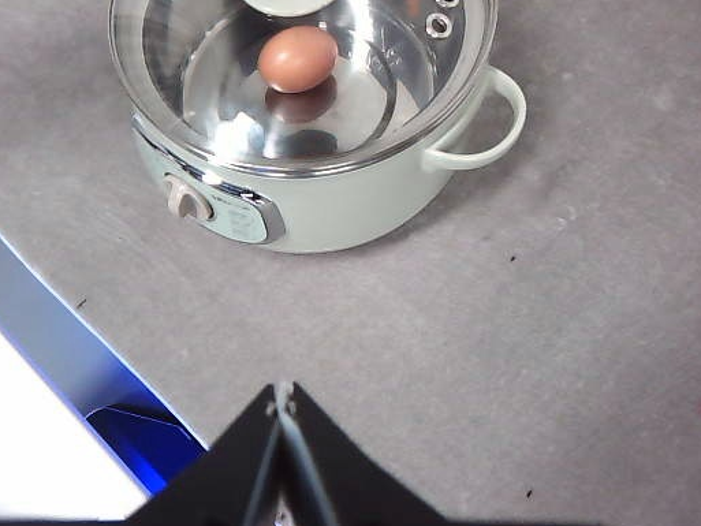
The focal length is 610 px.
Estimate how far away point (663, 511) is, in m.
0.397
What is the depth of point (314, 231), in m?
0.407
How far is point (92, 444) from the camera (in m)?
0.440
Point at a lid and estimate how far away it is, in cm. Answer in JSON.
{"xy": [381, 66], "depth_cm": 46.8}
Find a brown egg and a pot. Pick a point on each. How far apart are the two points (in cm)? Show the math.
Brown egg: pixel (298, 59), depth: about 43.0 cm
Pot: pixel (313, 206), depth: about 37.8 cm
Difference in the image plane: about 10.9 cm
Depth difference = 43.0 - 37.8 = 5.2 cm
Distance = sqrt(difference in the image plane^2 + depth difference^2) = sqrt(10.9^2 + 5.2^2) = 12.1 cm
